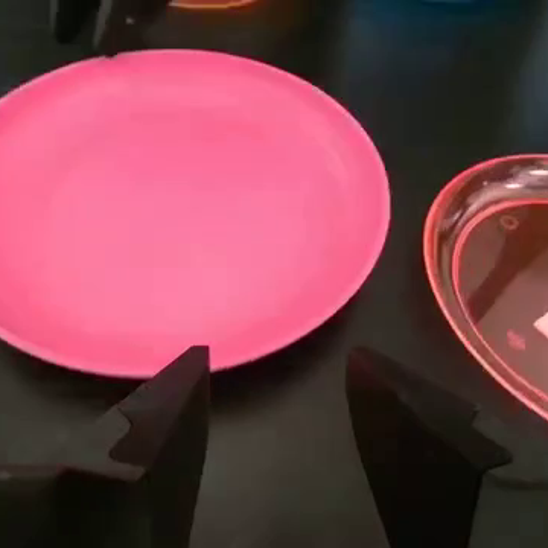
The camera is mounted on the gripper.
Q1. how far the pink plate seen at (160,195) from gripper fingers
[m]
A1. 0.147

